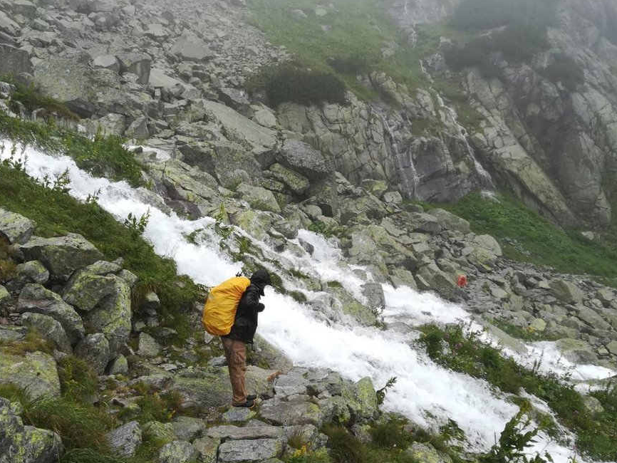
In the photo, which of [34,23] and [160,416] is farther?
[34,23]

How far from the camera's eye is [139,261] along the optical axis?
30.7 feet

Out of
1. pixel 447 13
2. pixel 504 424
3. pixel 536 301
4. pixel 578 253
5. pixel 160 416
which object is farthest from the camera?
pixel 447 13

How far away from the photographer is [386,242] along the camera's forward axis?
2107cm

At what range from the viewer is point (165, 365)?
751cm

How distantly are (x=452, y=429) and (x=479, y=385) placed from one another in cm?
259

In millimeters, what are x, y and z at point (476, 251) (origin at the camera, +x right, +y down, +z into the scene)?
(9873, 1136, 24657)

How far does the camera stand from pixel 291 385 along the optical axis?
7.57 m

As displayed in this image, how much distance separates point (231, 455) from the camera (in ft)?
16.8

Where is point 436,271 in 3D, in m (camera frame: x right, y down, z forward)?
(6.14, 1.89, 20.26)

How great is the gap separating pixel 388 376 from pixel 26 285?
25.8ft

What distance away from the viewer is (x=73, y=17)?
1095 inches

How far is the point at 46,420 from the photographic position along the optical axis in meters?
4.23

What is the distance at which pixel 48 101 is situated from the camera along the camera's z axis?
640 inches

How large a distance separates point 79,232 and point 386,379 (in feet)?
25.7

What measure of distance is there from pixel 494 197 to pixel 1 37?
3253 centimetres

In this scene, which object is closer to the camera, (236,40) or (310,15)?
(236,40)

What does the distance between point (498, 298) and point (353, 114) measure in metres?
17.2

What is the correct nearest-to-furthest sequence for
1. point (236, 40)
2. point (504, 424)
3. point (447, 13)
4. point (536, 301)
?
point (504, 424) → point (536, 301) → point (236, 40) → point (447, 13)

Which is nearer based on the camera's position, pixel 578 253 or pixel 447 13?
pixel 578 253

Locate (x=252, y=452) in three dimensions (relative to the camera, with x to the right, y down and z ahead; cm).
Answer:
(-67, 266, 517)

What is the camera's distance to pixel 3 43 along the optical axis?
61.7ft

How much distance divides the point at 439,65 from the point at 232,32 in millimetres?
21351
